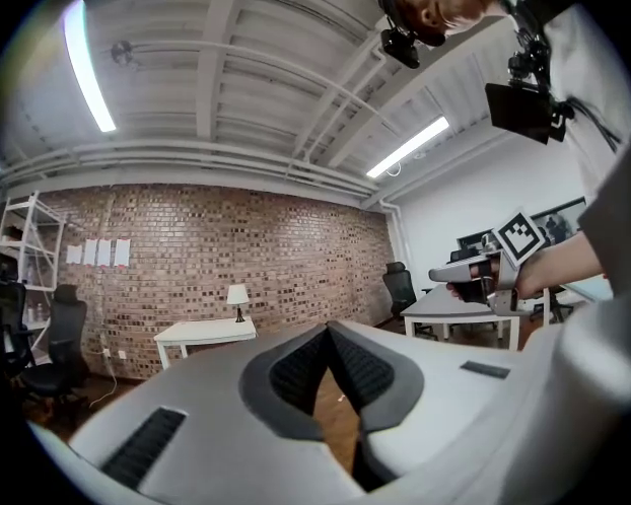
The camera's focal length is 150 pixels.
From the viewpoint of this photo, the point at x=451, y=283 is 23.1 centimetres away.
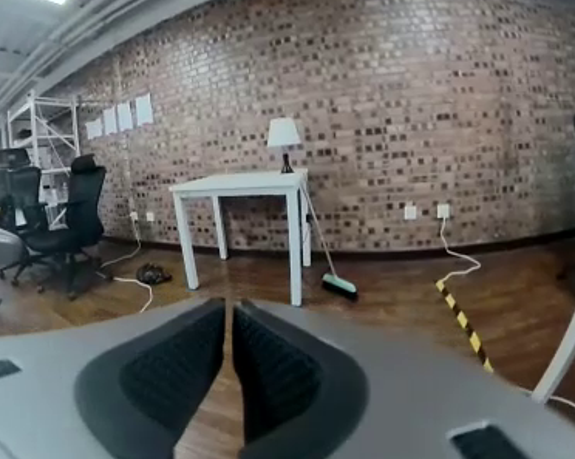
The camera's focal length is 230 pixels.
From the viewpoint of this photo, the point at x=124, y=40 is 149.4 centimetres away.
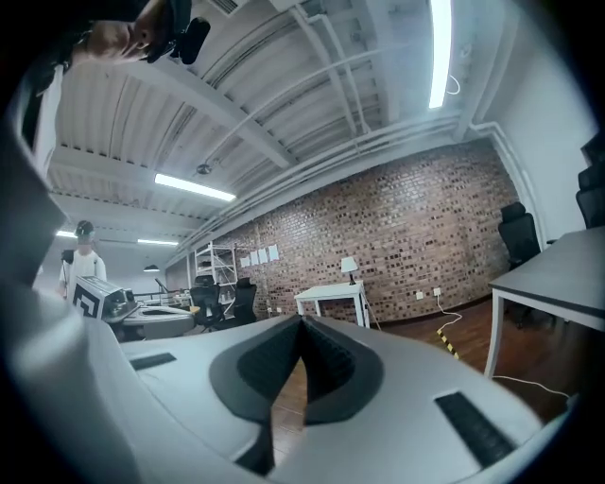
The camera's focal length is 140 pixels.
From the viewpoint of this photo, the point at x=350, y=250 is 201.1 centimetres away.
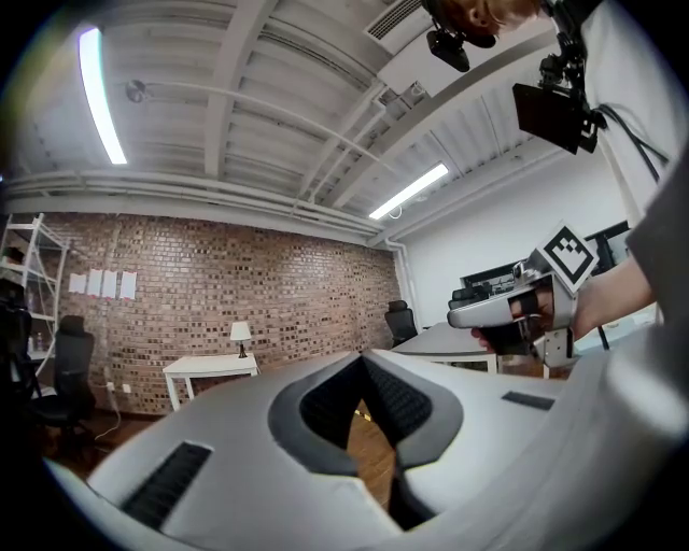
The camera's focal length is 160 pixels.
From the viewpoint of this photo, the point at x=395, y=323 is 235.1 centimetres away.
